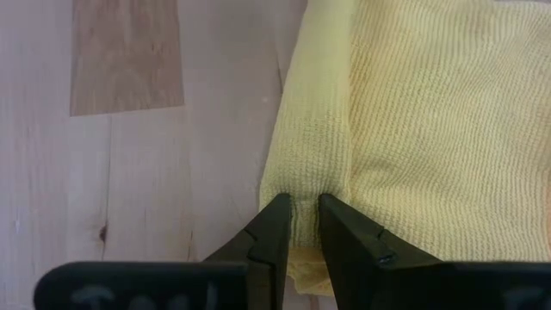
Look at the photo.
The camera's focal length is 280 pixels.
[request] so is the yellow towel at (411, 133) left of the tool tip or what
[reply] No
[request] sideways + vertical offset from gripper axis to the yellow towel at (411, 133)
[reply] Right 0.047 m, up 0.023 m
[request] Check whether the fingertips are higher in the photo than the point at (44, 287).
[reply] Yes
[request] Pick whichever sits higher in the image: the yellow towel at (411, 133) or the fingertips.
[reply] The yellow towel at (411, 133)
